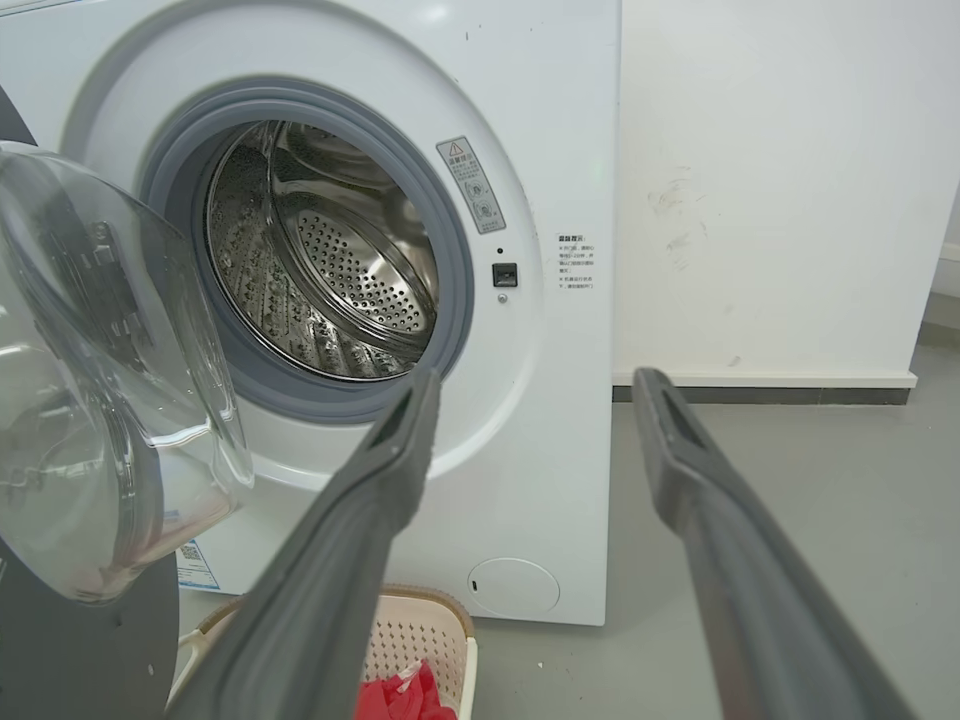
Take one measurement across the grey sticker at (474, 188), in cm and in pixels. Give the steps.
Actual size ~ 8.0 cm
Endpoints: (451, 140), (495, 230)
Size in the image = sqrt((495 - 451)**2 + (230 - 140)**2) = 100 px
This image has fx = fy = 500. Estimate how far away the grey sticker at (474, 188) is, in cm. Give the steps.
Depth = focal length * actual size / size in the image = 500 * 8.0 / 100 = 40.0 cm
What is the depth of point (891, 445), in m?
0.96
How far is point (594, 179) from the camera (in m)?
0.39
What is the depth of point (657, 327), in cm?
106.2
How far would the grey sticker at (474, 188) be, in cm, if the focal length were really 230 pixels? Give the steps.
Depth = focal length * actual size / size in the image = 230 * 8.0 / 100 = 18.4 cm
